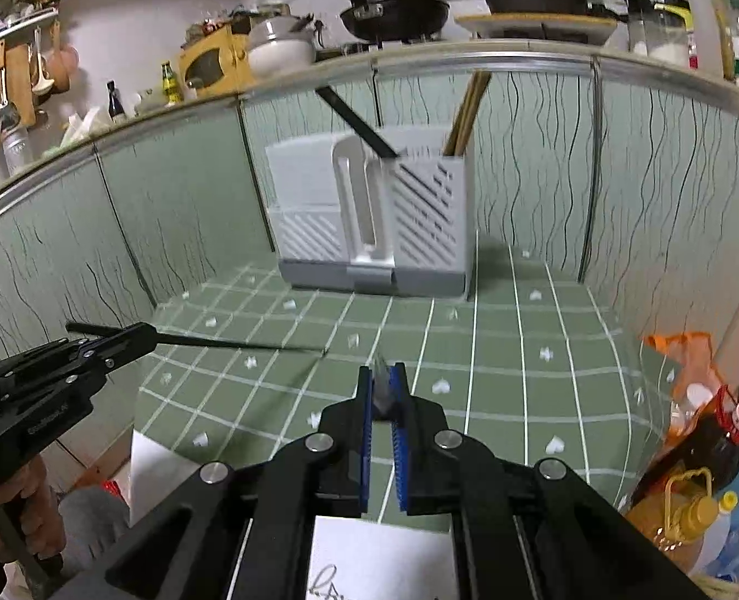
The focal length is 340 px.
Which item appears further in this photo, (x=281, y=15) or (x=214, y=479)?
(x=281, y=15)

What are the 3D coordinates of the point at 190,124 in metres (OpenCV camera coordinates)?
(-0.474, -0.458, 0.711)

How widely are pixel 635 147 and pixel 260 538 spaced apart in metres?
0.677

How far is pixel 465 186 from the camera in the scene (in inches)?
11.50

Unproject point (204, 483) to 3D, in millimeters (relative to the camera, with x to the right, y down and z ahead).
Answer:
(-38, 42, 62)

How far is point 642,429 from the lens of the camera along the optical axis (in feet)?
0.673

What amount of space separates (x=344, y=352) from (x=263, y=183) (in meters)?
0.789

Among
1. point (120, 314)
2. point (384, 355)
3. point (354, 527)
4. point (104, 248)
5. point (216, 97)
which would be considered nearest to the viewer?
point (354, 527)

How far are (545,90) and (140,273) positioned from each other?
963 millimetres

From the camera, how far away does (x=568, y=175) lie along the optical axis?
52.3 centimetres

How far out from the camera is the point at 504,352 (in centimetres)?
30.0

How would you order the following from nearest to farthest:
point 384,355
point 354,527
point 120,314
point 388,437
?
point 354,527
point 388,437
point 384,355
point 120,314

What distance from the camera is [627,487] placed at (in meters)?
0.183

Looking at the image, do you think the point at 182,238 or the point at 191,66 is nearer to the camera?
the point at 182,238

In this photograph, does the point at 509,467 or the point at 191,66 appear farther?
the point at 191,66

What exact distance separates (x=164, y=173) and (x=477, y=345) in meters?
0.810

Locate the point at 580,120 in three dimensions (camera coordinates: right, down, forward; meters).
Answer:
(0.374, -0.320, 0.452)

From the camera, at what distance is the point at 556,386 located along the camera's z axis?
0.256 metres

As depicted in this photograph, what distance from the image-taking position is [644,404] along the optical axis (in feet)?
0.725

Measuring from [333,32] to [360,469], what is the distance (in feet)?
5.018

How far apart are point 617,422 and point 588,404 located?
0.032m

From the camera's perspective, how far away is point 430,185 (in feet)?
0.995

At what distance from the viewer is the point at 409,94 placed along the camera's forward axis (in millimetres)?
594
